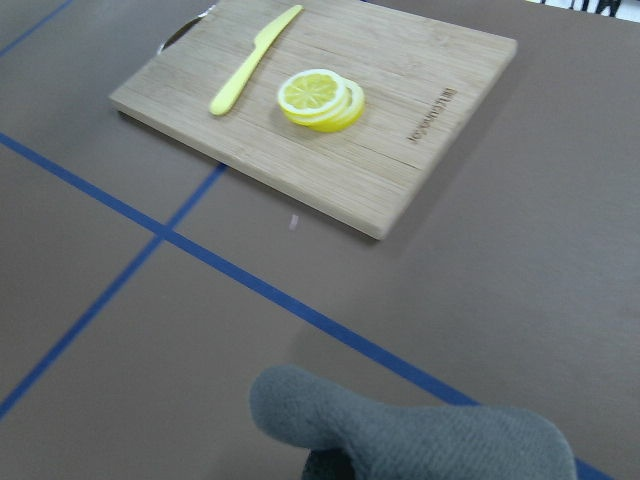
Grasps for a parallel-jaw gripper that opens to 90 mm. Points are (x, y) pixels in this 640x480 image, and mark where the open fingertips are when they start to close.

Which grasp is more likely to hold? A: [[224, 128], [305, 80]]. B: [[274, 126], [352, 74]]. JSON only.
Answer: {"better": "B", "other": "slips"}

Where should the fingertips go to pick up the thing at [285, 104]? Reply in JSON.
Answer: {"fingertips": [[272, 115], [371, 94]]}

